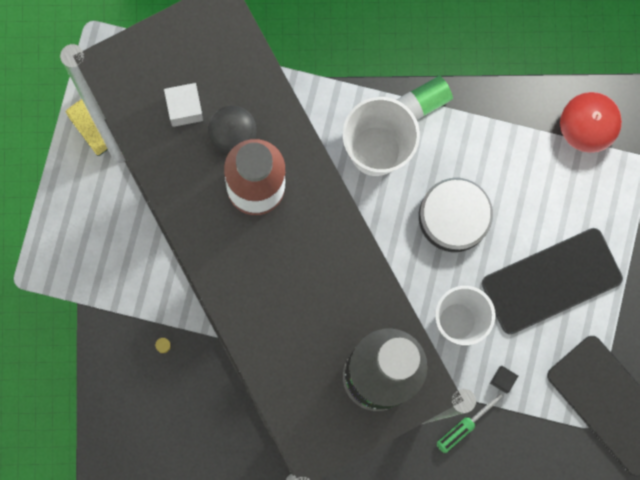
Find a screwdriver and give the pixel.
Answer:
(462,429)

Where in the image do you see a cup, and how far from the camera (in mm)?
(380,135), 1779 mm

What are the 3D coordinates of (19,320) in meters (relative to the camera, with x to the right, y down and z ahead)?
(-0.475, 0.127, 2.361)

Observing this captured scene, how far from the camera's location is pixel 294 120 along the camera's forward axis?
133.9 cm

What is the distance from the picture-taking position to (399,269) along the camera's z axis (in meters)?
1.76

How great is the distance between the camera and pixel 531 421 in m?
1.74

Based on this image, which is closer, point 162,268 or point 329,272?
point 329,272

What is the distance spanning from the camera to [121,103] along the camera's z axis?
133.6cm

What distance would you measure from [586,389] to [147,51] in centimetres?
70.0

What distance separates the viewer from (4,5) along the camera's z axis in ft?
7.99

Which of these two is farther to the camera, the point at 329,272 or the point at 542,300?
the point at 542,300

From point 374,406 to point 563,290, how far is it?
1.932 ft

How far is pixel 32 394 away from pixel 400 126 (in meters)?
0.90

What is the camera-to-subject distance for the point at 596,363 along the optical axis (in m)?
1.74

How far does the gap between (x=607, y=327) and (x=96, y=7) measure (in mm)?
1094

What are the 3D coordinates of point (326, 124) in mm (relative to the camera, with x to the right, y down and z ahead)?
(8, -138, 1783)

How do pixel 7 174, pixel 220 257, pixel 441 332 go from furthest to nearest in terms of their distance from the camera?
pixel 7 174, pixel 441 332, pixel 220 257

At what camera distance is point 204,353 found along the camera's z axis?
68.49 inches

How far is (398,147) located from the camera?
1.78 meters
